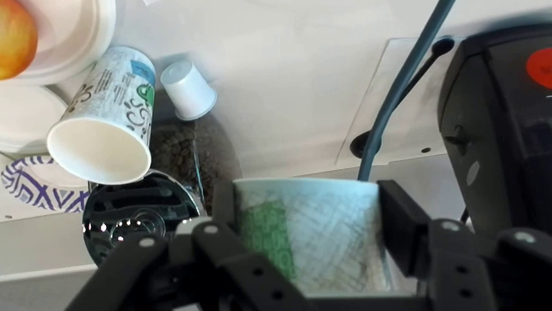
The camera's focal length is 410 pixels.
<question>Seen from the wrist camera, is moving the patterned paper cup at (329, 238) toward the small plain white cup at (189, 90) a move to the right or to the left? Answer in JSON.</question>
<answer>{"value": "left"}</answer>
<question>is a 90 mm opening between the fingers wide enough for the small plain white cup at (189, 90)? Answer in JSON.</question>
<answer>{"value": true}</answer>
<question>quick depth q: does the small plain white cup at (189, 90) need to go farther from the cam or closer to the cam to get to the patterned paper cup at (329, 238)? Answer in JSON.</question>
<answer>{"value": "closer"}</answer>
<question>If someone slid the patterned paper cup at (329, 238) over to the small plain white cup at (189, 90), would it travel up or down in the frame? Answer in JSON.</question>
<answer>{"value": "up"}</answer>
